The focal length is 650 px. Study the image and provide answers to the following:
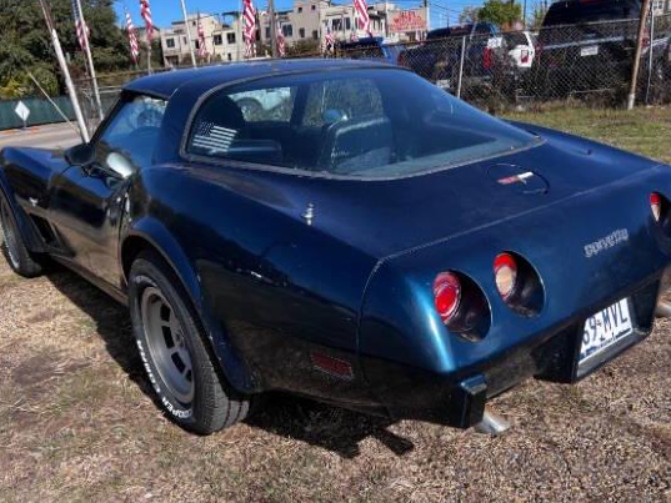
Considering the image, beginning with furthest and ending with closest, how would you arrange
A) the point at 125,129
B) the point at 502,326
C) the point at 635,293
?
the point at 125,129
the point at 635,293
the point at 502,326

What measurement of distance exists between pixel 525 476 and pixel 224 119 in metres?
1.76

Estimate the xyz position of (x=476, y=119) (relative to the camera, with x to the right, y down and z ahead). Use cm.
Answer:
(62, -58, 290)

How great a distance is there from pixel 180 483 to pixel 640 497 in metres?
1.54

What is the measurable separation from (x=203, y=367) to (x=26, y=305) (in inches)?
97.0

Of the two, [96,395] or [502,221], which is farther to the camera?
[96,395]

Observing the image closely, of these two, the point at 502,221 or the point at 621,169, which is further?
the point at 621,169

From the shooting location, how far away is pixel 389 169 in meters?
2.32

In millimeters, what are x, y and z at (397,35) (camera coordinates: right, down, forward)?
(4371, -15131, 46219)

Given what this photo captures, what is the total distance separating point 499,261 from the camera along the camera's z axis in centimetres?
188

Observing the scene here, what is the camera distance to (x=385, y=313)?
1689 mm

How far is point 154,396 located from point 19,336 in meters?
1.32

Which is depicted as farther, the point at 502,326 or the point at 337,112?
the point at 337,112

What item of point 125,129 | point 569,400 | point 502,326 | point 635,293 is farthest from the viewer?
point 125,129

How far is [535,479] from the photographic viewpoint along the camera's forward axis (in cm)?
218

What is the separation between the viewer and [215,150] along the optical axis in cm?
256

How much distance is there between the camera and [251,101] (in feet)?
9.03

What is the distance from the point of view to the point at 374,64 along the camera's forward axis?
312cm

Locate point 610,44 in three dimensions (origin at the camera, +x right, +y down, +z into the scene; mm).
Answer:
(4691, -3538, 11284)

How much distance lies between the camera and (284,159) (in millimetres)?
2363

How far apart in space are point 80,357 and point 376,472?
6.17 feet

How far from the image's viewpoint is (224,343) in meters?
2.21

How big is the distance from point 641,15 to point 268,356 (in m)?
10.6
